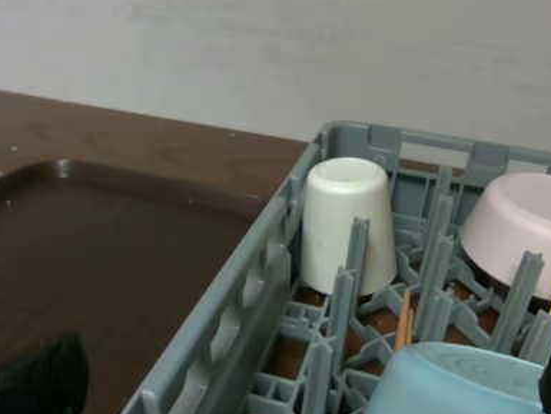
Laterally, the black tray at [80, 248] lies away from the gripper tips by 0.198 m left.
Relative to the camera, the black tray at [80, 248] sits at a depth of 0.395 m.
